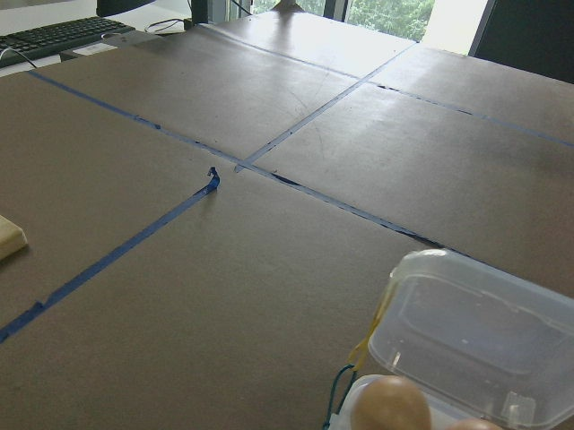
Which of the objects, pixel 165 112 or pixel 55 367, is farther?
pixel 165 112

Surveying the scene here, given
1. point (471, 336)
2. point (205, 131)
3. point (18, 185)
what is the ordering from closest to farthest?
point (471, 336) < point (18, 185) < point (205, 131)

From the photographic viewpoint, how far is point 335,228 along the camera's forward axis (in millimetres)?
423

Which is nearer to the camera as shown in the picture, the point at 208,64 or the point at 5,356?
the point at 5,356

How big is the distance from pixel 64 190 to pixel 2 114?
0.201m

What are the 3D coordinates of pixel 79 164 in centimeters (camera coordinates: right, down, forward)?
(-22.8, -5.8, 45.6)

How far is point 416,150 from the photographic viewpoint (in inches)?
23.06

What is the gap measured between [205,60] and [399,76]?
15.03 inches

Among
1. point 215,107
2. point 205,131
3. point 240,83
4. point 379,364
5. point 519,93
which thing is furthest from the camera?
point 519,93

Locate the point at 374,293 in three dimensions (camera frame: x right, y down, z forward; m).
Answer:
(0.075, 0.066, 0.360)

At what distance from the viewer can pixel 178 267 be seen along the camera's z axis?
355 millimetres

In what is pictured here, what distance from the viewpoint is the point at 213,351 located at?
0.969ft

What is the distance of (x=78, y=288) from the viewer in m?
0.324

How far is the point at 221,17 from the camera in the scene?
1082mm

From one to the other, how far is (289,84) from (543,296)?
61.1 centimetres

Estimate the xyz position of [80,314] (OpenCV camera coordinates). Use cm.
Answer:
(-15.2, 7.2, 30.6)

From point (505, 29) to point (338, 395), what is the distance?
1.737 meters

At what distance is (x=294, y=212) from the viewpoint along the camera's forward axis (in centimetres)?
43.6

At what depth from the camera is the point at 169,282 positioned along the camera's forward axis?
0.340 metres

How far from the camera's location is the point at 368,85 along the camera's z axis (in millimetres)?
772

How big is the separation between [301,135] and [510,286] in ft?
1.378

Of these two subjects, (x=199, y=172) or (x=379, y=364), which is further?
(x=199, y=172)

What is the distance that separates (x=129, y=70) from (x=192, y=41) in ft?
0.695
